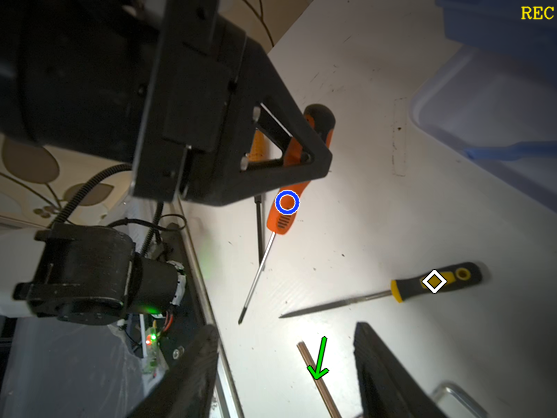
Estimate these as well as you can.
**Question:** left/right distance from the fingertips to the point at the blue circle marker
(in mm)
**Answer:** 3 millimetres to the right

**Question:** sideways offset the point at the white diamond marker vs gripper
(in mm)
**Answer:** 113 millimetres to the right

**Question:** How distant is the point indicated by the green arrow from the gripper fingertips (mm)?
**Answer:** 143 millimetres

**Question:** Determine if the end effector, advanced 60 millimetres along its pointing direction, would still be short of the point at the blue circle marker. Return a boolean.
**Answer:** true

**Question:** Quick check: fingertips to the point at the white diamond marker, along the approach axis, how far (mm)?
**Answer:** 69 millimetres

